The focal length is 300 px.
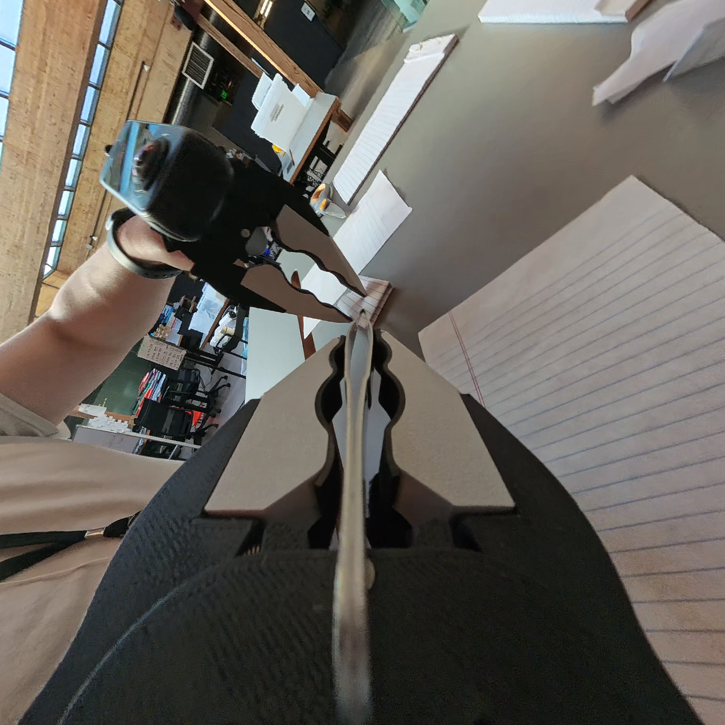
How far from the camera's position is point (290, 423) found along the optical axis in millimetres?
85

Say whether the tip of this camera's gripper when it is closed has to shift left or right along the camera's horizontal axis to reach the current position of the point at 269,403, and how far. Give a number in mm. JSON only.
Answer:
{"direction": "left", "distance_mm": 27}

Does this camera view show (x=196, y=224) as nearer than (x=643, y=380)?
No

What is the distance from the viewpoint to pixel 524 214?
17.9 centimetres

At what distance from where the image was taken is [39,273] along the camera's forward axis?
452.5 cm

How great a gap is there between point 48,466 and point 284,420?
40.9 centimetres

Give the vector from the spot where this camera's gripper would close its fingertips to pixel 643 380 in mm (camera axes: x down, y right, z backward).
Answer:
(20, 104, 43)

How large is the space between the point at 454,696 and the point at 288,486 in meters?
0.043

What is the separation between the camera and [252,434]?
0.268ft

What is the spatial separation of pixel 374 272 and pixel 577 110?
176 mm

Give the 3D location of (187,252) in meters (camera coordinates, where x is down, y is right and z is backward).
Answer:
(-0.076, -0.120, -0.209)

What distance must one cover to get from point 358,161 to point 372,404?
391 millimetres

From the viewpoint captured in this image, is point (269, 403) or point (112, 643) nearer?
point (112, 643)

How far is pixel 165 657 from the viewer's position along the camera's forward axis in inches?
1.64

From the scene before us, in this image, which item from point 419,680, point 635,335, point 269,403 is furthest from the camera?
point 635,335

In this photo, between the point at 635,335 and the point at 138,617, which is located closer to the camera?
the point at 138,617

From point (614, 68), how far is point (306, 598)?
274mm

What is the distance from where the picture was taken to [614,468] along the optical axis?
10.8 cm

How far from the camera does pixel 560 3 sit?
8.39 inches

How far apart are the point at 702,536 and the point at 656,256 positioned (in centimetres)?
10.0

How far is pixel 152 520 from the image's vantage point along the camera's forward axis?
0.062 meters

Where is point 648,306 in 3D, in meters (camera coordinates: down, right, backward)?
(-0.022, 0.110, -0.117)

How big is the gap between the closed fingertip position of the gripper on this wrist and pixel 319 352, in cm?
4.0

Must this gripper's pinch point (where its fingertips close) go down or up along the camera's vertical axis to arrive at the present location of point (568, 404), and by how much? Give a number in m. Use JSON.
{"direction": "down", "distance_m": 0.031}

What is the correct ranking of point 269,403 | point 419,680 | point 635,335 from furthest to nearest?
point 635,335 → point 269,403 → point 419,680

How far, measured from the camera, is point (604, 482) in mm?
109

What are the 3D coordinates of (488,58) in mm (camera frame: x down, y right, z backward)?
(-272, 112, -273)
